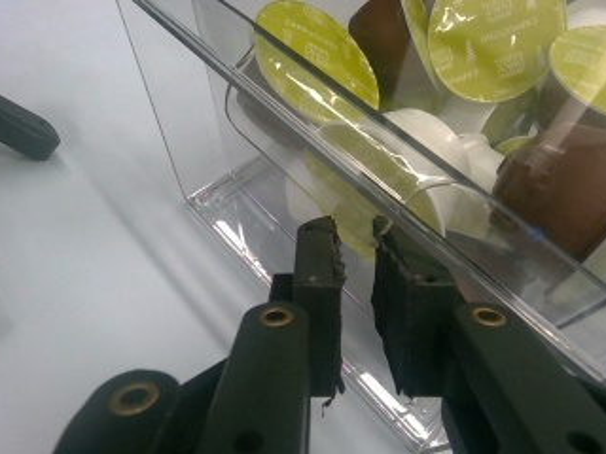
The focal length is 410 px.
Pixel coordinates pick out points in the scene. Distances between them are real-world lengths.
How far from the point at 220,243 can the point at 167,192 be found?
0.04 meters

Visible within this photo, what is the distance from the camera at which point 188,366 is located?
0.547 feet

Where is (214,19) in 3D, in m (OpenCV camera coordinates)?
(-0.029, -0.070, 0.139)

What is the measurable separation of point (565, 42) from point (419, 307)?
0.451ft

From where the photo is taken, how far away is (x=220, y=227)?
0.20 metres

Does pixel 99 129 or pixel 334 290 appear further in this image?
pixel 99 129

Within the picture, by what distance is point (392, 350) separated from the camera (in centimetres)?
8.4

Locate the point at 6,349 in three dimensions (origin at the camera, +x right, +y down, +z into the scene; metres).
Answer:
(-0.119, 0.049, 0.169)

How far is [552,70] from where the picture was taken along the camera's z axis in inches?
5.90

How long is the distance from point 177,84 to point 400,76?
0.294ft

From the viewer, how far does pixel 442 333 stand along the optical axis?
75 millimetres

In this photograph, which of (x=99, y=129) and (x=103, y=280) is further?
(x=99, y=129)

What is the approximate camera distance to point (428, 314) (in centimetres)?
7.4

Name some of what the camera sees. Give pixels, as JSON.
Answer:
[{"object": "clear wall", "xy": [205, 142]}]

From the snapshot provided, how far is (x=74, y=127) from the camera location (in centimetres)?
23.8

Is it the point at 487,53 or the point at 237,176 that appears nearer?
the point at 487,53

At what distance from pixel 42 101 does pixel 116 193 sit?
0.09 m

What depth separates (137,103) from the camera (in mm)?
251
